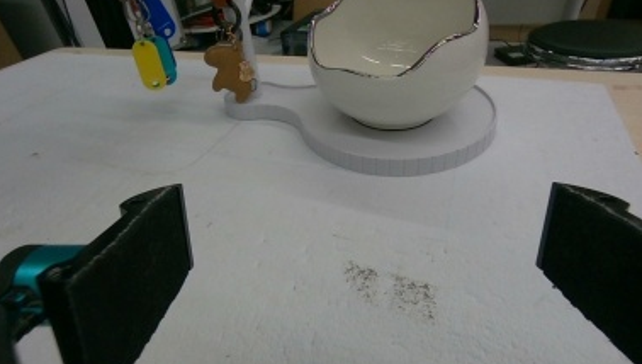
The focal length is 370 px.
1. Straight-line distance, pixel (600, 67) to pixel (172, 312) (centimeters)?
110.1
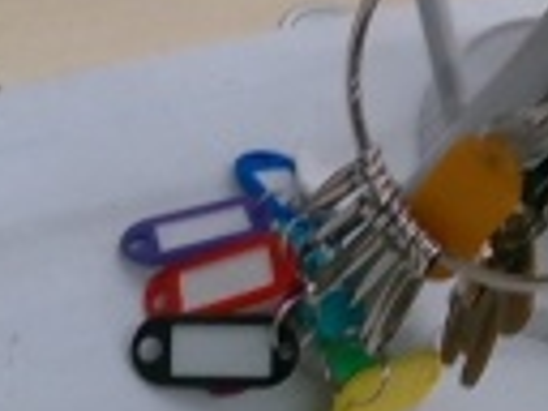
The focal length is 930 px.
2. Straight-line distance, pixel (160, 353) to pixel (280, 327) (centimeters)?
3.6
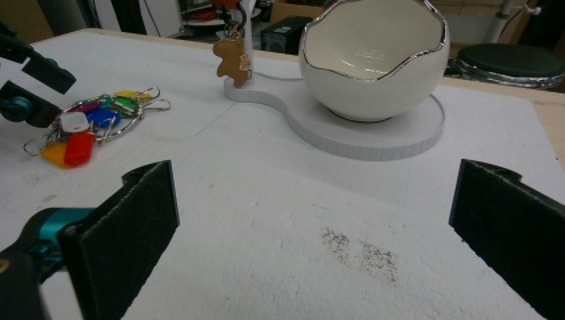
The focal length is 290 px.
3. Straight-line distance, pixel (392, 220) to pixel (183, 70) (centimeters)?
36.1
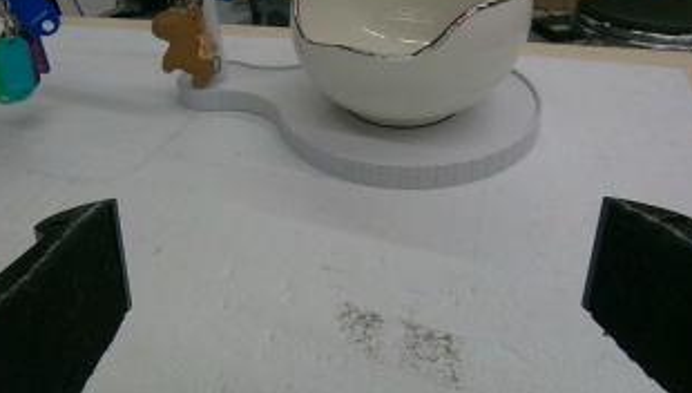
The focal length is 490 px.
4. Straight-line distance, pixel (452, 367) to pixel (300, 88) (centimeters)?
21.8
